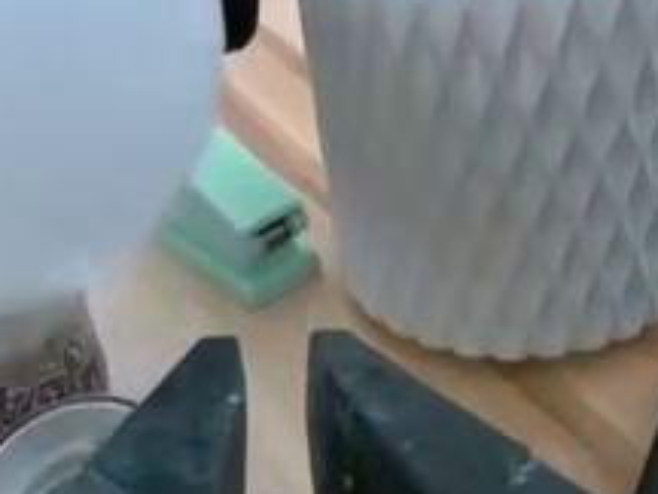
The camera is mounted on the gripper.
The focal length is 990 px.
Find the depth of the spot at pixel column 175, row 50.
The depth is 10.2 centimetres.

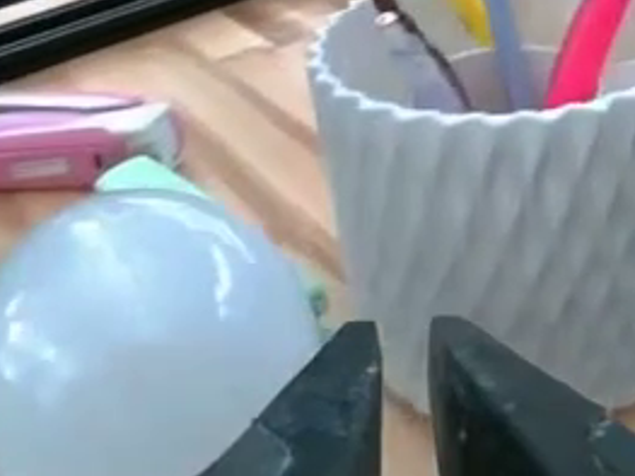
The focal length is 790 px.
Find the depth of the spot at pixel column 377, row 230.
The depth is 22.2 centimetres.

